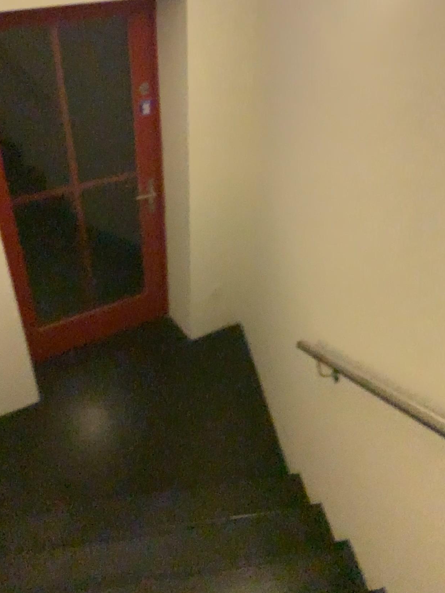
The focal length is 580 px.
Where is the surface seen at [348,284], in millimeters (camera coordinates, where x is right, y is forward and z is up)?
(438, 2026, 43)

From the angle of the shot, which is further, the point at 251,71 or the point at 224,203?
the point at 224,203

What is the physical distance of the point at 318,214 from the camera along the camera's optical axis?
2.27 meters

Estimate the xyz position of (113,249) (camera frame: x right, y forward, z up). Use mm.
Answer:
(-851, 4520, 370)

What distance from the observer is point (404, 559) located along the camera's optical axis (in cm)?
179

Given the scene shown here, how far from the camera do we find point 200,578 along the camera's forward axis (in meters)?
2.14

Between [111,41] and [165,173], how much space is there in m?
1.28

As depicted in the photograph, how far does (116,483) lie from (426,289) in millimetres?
1963

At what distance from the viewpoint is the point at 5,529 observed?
2.50m

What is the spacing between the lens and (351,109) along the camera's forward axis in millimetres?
1837

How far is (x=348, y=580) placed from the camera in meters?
2.06

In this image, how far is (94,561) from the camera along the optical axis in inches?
89.1

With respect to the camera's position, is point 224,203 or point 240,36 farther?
point 224,203

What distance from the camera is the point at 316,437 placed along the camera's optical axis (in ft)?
8.57

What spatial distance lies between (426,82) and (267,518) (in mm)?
1890

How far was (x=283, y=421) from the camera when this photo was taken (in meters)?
3.15

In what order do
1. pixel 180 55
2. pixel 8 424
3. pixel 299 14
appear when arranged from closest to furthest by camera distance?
pixel 299 14
pixel 180 55
pixel 8 424

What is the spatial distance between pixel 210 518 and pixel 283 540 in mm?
352

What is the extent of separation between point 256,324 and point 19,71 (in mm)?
2015

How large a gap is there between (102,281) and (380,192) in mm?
2979

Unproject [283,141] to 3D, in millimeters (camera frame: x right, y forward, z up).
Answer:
(279, 2629, 708)

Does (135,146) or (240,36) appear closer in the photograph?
(240,36)

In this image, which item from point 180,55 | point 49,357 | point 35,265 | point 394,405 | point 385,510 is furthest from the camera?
point 35,265
